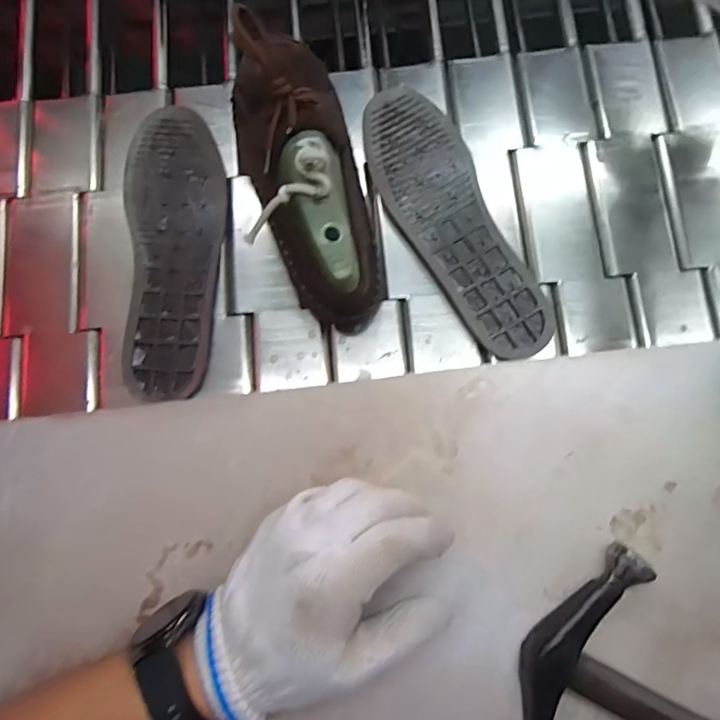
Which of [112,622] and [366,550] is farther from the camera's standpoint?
[112,622]

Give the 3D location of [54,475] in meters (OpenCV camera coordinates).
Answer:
(-0.213, 0.081, 0.344)

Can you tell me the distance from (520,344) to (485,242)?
91mm

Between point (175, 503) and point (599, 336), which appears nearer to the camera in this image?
point (175, 503)

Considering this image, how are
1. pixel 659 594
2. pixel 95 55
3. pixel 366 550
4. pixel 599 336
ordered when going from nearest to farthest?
pixel 366 550 < pixel 659 594 < pixel 599 336 < pixel 95 55

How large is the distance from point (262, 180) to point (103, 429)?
0.225 meters

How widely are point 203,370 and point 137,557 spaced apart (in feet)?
0.472

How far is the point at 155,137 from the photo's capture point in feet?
1.430

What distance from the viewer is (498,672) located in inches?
12.52

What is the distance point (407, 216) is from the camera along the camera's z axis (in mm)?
422

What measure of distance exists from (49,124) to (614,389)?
53.6cm

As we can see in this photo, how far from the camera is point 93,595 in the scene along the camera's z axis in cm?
32.7

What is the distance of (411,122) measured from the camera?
439 millimetres

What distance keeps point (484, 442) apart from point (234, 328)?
22.3cm

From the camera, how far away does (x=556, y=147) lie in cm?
44.0

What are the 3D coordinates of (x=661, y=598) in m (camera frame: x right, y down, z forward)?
(0.198, 0.156, 0.323)

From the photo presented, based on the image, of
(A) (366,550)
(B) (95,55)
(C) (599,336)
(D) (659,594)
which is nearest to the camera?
(A) (366,550)

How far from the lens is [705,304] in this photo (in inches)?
16.15

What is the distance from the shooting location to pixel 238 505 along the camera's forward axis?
33.5 cm

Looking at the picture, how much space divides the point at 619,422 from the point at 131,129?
466 mm

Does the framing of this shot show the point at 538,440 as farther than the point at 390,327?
No

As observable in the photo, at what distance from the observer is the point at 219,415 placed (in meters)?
0.343

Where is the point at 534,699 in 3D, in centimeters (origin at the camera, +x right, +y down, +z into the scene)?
(10.5, 20.4, 29.6)
